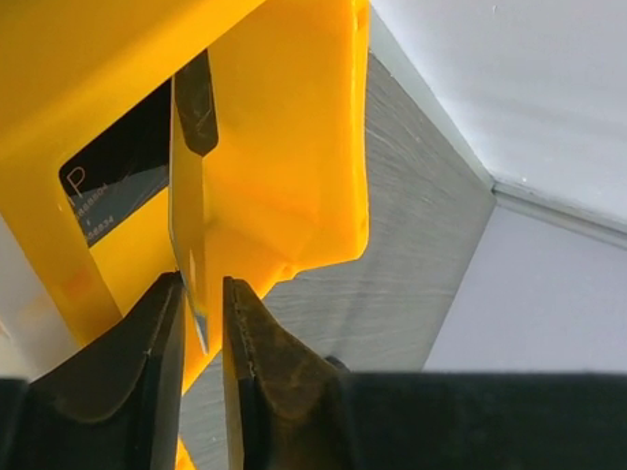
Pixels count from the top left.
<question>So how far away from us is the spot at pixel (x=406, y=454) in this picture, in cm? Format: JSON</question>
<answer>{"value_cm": 3.3}</answer>
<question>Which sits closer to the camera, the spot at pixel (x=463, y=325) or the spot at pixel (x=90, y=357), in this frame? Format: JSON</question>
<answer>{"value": "spot at pixel (x=90, y=357)"}</answer>
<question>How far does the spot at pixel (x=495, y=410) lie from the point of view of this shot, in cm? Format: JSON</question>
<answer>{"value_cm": 3.6}</answer>
